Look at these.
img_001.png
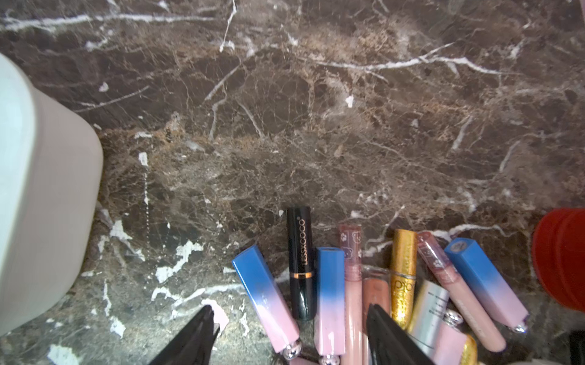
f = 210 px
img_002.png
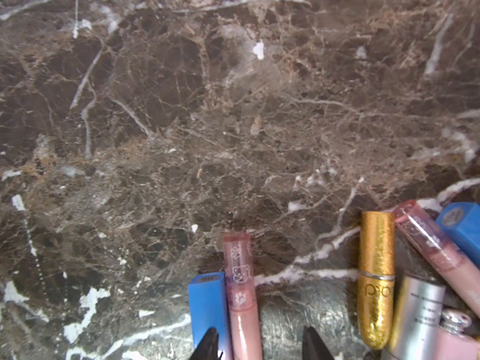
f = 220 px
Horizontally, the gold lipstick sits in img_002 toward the right.
